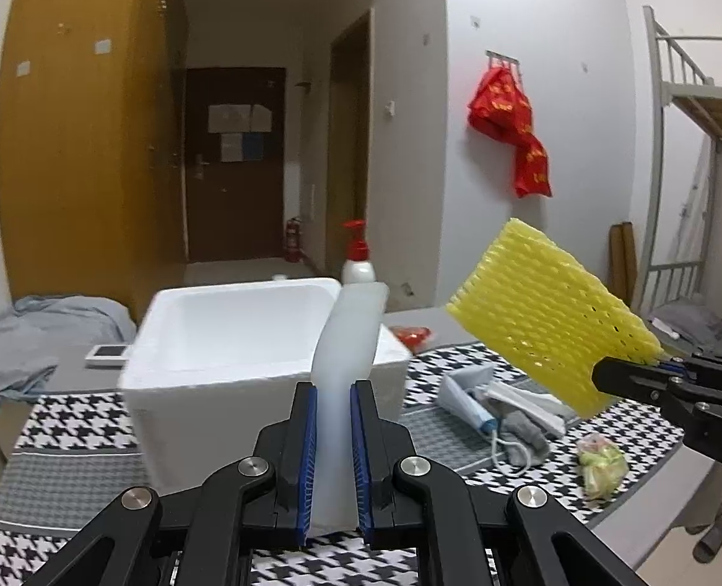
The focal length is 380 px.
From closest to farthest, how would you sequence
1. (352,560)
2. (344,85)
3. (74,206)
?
1. (352,560)
2. (74,206)
3. (344,85)

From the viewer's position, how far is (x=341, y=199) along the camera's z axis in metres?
2.964

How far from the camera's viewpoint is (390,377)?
0.747 ft

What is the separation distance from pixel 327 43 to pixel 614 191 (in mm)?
2488

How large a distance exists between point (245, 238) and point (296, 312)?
3754 mm

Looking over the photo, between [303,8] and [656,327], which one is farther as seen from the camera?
[303,8]

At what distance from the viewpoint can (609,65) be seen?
1679mm

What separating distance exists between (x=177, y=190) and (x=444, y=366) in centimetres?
318.9

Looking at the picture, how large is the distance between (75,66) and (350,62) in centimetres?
201.8

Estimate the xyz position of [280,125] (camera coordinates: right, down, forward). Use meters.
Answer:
(-0.809, -1.746, 3.628)

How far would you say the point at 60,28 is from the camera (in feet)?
2.741

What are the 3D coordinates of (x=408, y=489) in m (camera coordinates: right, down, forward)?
(0.011, 0.043, 0.075)

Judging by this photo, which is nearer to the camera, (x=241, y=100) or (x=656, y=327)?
(x=656, y=327)

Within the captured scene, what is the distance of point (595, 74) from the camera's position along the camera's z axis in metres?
1.658

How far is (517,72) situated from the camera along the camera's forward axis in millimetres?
1475

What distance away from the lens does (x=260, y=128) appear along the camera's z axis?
3.566 m

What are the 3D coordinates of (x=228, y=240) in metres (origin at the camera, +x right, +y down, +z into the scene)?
(-1.385, -0.557, 3.823)

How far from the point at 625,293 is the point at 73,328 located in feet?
9.723

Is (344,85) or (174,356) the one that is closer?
(174,356)

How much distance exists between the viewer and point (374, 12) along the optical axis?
73.33 inches

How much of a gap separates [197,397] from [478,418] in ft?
0.943

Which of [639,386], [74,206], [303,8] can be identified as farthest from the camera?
[303,8]

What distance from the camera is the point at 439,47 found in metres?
1.391
